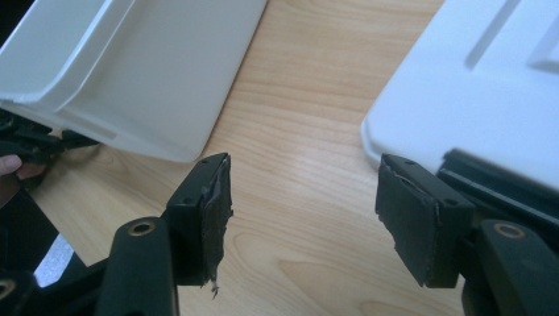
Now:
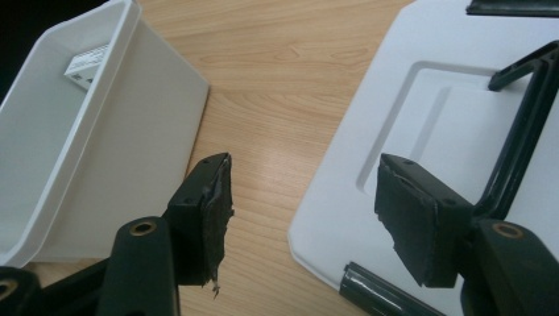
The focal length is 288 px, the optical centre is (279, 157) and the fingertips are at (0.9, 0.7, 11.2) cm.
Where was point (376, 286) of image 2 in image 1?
[486, 173]
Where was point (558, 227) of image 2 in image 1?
out of view
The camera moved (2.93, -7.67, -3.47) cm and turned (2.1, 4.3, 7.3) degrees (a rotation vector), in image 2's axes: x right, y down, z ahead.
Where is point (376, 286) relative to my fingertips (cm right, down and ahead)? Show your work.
In image 1: (486, 173)
Lens distortion: small
Without the rotation = (486, 173) rotated by (-2.1, -4.3, -7.3) degrees = (456, 159)
Parallax in y = 159 - 286 = -127 px
Pixels from centre = 159 - 157 = 2 px
Depth = (focal length × move down - pixels from centre × move ahead) / parallax = (288 × (-7.67) - 2 × (-3.47)) / (-127) = (-2208.96 - (-6.94)) / (-127) = -2202.02 / (-127) = 17.3 cm
Right of the camera = (x - centre x) × depth / focal length = (376 - 279) × 17.3 / 288 = 5.8 cm
Down from the camera = (y - centre y) × depth / focal length = (286 - 157) × 17.3 / 288 = 7.7 cm
Offset = (right, down, depth) - fingertips = (5.8, 7.7, 17.3) - (0.9, 0.7, 11.2) = (4.9, 7.0, 6.1) cm
Between the fingers? no
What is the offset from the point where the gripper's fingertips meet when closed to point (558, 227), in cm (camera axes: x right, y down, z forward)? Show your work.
In image 1: out of view, so can't triangulate
Depth ≈ 16.2 cm
Right of the camera ≈ 15.9 cm
Down from the camera ≈ 4.0 cm
Offset = (right, down, depth) - fingertips = (15.9, 4.0, 16.2) - (0.9, 0.7, 11.2) = (15.0, 3.3, 5.0) cm
Between the fingers? no
